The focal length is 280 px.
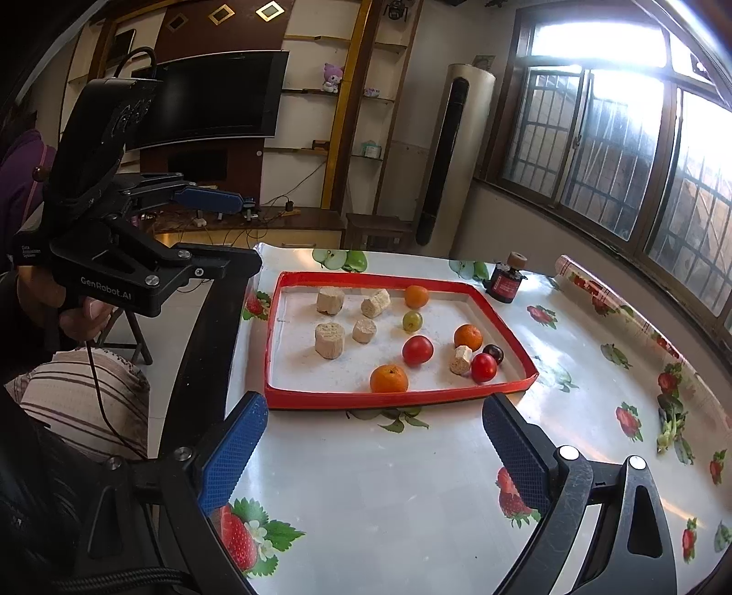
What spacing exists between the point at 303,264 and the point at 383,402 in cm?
27.8

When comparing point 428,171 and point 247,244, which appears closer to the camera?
point 247,244

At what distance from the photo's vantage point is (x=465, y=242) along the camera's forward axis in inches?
86.26

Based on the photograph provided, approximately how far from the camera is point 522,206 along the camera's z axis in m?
1.591

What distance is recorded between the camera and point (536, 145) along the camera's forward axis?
1.600 metres

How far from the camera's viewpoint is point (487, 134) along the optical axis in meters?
1.741

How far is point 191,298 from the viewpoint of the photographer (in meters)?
1.440

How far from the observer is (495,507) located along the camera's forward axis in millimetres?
182

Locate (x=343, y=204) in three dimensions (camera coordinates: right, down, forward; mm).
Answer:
(-236, -871, 2095)

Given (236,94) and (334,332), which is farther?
(236,94)

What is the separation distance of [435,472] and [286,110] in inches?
89.09

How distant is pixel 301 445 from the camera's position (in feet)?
0.685

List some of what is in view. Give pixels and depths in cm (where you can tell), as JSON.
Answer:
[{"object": "dark plum", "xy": [493, 353], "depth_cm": 31.9}, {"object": "green grape", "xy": [412, 321], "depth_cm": 34.8}, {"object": "leafy green vegetable", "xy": [670, 424]}, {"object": "red-rimmed white tray", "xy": [398, 399], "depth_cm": 24.2}]

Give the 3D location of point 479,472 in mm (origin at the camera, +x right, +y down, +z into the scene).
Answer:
(95, 140, 212)

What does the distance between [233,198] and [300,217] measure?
6.162 ft

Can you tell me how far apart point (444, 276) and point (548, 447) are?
45.5 centimetres

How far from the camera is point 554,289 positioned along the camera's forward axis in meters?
0.603

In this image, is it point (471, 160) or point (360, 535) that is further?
point (471, 160)
